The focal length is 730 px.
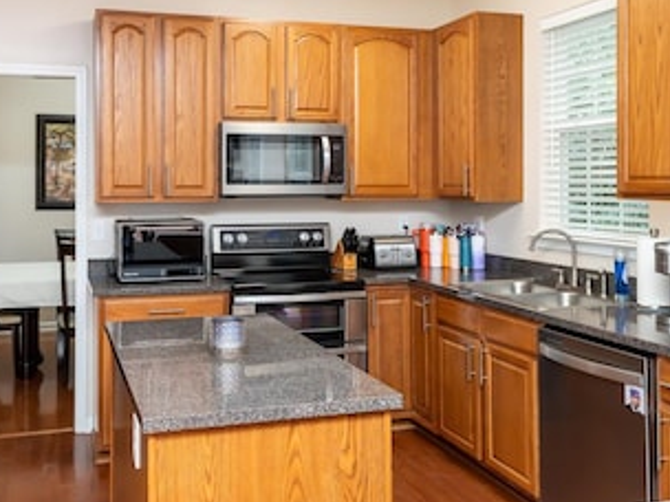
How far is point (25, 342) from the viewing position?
211 inches

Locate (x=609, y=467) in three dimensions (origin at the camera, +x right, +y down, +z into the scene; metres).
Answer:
(0.98, 0.77, 2.80)

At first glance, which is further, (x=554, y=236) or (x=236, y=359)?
(x=554, y=236)

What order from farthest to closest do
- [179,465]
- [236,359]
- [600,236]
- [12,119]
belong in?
[12,119]
[600,236]
[236,359]
[179,465]

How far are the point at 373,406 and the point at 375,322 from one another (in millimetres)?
2401

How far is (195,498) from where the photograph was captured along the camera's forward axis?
1.68 metres

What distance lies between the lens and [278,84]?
4138 millimetres

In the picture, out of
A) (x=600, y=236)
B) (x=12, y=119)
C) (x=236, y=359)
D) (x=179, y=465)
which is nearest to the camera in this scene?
(x=179, y=465)

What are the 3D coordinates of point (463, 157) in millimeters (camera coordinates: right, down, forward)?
(734, -547, 4232)

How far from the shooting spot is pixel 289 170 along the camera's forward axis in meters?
4.21

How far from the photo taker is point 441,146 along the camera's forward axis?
4452 mm

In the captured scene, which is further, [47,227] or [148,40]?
[47,227]

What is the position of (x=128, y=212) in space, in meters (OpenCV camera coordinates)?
(-1.23, -0.23, 4.27)

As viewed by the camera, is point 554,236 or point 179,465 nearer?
point 179,465

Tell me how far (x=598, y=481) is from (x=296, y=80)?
8.35ft

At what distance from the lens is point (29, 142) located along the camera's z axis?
6.49 meters

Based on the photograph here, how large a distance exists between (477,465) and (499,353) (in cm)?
68

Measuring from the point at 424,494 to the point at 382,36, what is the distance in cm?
253

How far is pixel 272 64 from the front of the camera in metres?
4.11

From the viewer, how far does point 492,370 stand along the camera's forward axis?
349 centimetres

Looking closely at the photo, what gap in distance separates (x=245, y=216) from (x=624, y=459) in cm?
253

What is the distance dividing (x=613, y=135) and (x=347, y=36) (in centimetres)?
159

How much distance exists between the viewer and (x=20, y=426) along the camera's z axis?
431 centimetres
